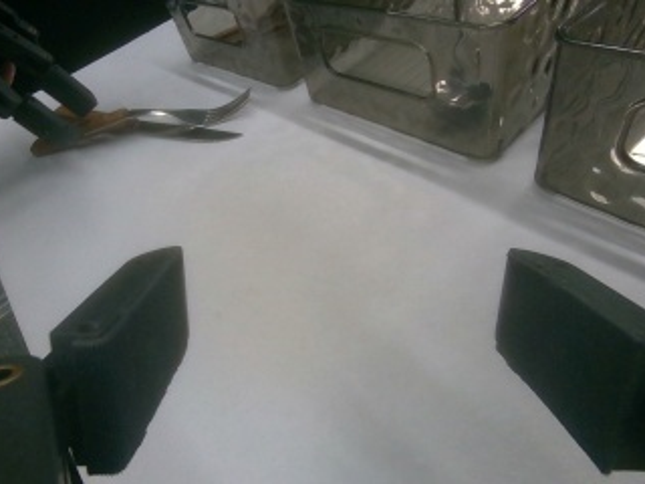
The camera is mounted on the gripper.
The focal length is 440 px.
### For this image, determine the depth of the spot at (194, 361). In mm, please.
199 millimetres.

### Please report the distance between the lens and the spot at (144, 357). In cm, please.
7.4 centimetres.

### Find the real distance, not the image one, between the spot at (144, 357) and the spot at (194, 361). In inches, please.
5.2 inches.

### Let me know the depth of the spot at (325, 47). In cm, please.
27.3 centimetres.

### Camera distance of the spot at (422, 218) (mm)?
229 millimetres.

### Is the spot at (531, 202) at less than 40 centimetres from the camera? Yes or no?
Yes.

